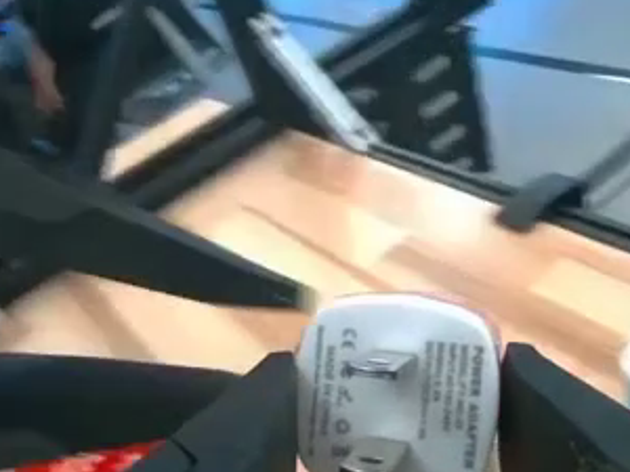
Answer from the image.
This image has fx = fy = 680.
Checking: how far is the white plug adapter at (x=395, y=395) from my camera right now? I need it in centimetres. 9.4
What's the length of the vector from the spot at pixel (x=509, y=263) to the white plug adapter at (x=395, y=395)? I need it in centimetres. 32.8
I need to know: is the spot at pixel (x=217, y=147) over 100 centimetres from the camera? No.
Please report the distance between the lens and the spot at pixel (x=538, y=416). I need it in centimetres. 8.3
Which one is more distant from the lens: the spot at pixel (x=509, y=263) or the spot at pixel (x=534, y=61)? spot at pixel (x=534, y=61)
